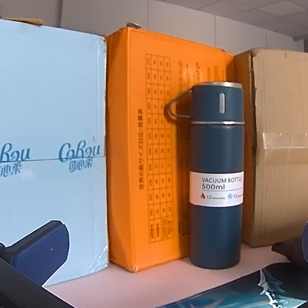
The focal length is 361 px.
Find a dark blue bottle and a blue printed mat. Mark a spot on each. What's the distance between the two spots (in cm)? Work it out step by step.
Dark blue bottle: pixel (217, 175), depth: about 41.9 cm
Blue printed mat: pixel (234, 296), depth: about 33.6 cm
Offset across the image: about 11.6 cm
Depth offset = 41.9 - 33.6 = 8.3 cm
Total distance = sqrt(offset across the image^2 + depth offset^2) = sqrt(11.6^2 + 8.3^2) = 14.3 cm
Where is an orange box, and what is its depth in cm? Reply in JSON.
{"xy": [147, 141], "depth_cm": 42.3}
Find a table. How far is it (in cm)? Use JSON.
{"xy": [89, 298], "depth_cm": 33.0}
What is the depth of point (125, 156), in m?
0.41
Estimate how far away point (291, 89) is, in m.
0.50
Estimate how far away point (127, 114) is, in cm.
40.5
